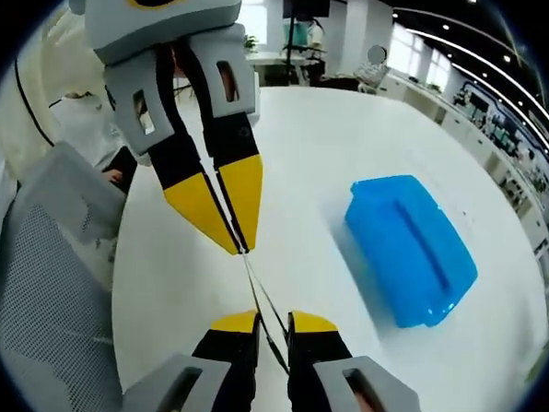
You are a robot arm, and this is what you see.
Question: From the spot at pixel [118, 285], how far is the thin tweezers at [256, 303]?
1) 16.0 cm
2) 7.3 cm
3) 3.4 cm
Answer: 1

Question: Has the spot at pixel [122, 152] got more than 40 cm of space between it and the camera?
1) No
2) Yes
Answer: 2

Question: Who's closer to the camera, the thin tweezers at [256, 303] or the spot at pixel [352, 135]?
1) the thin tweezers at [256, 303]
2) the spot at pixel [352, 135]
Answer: 1

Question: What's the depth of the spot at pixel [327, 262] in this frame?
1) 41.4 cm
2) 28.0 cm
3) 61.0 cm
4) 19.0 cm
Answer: 4

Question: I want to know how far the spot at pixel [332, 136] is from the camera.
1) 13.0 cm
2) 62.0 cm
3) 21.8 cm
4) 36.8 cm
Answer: 4

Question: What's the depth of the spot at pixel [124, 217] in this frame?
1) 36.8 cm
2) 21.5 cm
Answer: 2

